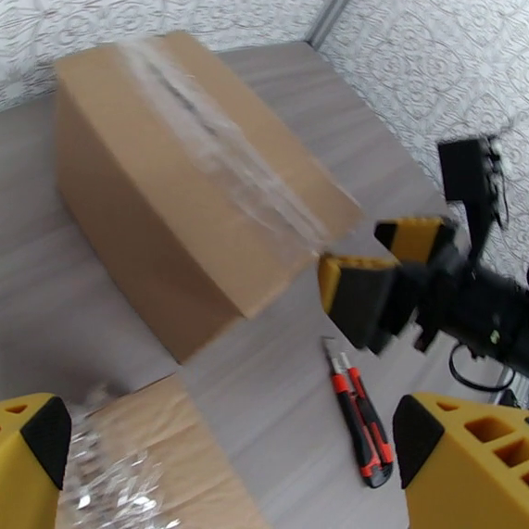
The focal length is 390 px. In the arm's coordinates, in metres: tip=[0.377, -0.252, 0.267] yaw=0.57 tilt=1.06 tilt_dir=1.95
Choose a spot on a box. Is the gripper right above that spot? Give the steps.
Box: at (196, 258)
Where the gripper would land: (168, 434)
Error right in the image ~ 0.012 m
Error up in the image ~ 0.099 m
Image right, in the arm's axes = (cos(yaw), sin(yaw)) = (cos(0.57), sin(0.57)) = (0.842, 0.540)
Image up, in the arm's axes = (-sin(yaw), cos(yaw)) = (-0.540, 0.842)
Move = error right * image right + error up * image up = 0.012 * (0.842, 0.540) + 0.099 * (-0.540, 0.842) = (-0.043, 0.090) m
New position = tip + move = (0.377, -0.252) + (-0.043, 0.090) = (0.334, -0.162) m
Length of the move = sqrt((-0.043)**2 + 0.090**2) = 0.100 m
Lined up (within 0.02 m)? 0.100 >= 0.02, so no
